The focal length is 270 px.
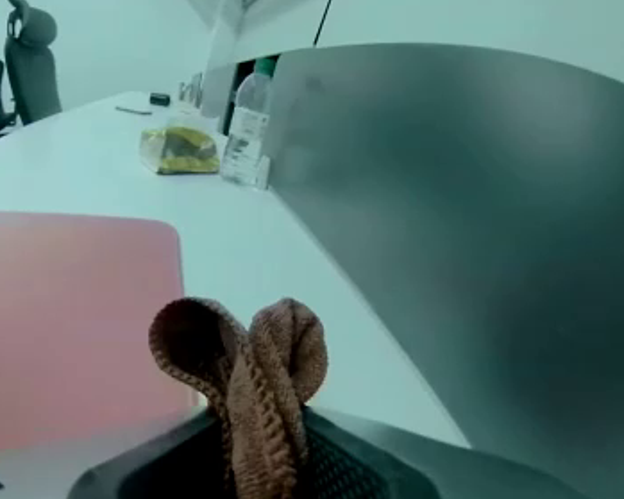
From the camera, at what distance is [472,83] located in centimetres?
17.6

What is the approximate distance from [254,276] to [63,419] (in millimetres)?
193

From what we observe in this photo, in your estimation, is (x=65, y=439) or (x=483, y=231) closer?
(x=65, y=439)

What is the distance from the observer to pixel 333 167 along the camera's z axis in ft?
1.070

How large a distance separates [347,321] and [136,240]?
0.219 meters

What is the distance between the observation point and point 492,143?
0.168m

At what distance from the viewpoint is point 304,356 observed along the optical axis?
10.4cm

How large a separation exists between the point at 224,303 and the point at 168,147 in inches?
12.96

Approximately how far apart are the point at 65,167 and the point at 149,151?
0.474 ft

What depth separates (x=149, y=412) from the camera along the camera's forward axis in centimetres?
11.2

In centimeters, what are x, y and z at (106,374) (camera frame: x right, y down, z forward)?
(-11.6, 7.2, 11.7)

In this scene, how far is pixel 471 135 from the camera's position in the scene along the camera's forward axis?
0.595 feet

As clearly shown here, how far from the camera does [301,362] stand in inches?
4.06

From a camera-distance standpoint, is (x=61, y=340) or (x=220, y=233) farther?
(x=220, y=233)

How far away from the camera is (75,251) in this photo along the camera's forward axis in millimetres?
183

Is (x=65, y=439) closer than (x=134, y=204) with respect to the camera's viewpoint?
Yes

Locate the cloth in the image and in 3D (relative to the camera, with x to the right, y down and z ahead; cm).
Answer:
(251, 394), at (-2.0, 5.1, 8.5)

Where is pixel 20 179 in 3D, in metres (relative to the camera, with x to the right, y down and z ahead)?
(-0.393, -0.108, 0.237)
